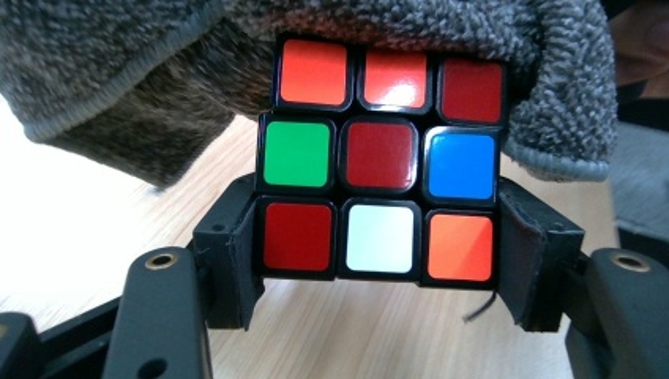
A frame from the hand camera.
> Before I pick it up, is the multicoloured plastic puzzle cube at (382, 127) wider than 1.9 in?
yes
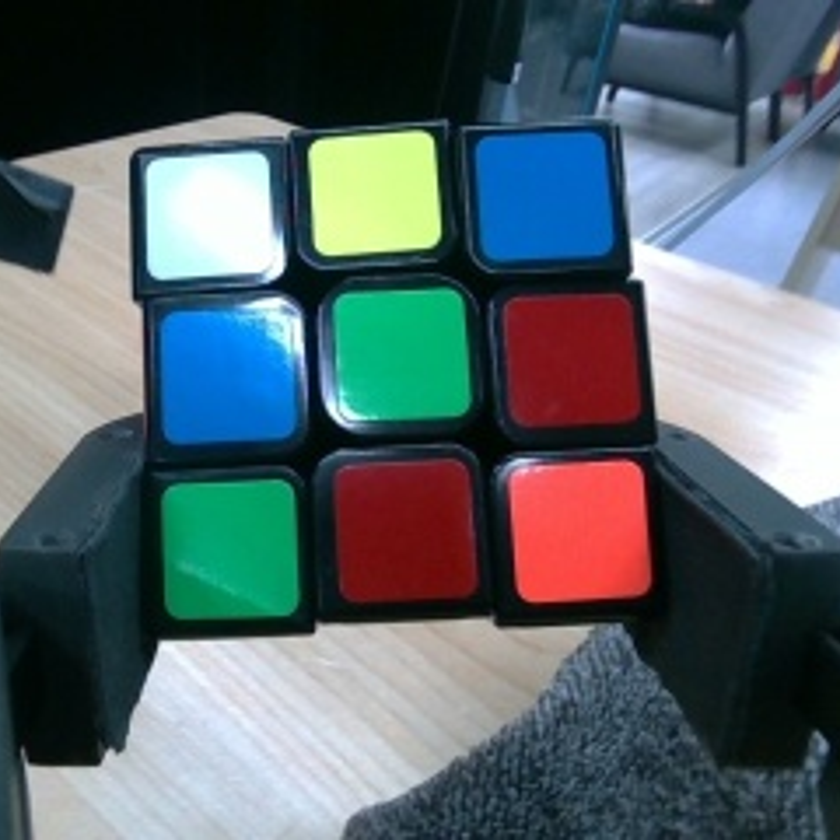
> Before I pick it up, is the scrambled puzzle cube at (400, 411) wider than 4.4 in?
no
